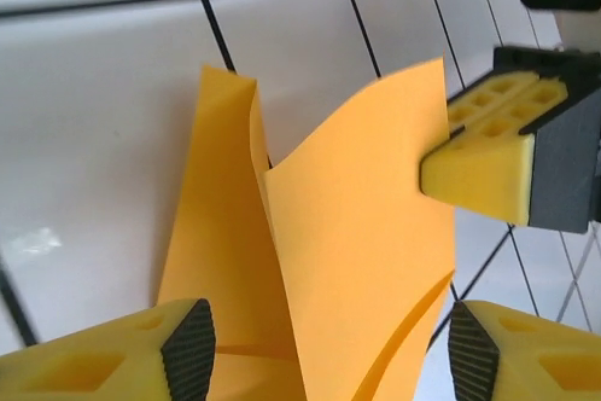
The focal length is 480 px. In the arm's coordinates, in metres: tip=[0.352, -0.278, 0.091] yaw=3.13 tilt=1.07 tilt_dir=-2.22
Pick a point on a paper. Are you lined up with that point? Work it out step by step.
Paper: pixel (325, 284)
Spot straight below the gripper: (133, 313)
Error right in the image ≈ 0.028 m
Error up in the image ≈ 0.009 m
Image right, in the arm's axes = (cos(yaw), sin(yaw)) = (cos(3.13), sin(3.13)) = (-1.000, 0.012)
Image up, in the arm's axes = (-sin(yaw), cos(yaw)) = (-0.012, -1.000)
Move = error right × image right + error up × image up = 0.028 × (-1.000, 0.012) + 0.009 × (-0.012, -1.000) = (-0.028, -0.009) m
New position = tip + move = (0.352, -0.278) + (-0.028, -0.009) = (0.324, -0.287) m
Length of the move = √((-0.028)² + (-0.009)²) = 0.029 m
Lined up (within 0.02 m)? 0.029 ≥ 0.02, so no
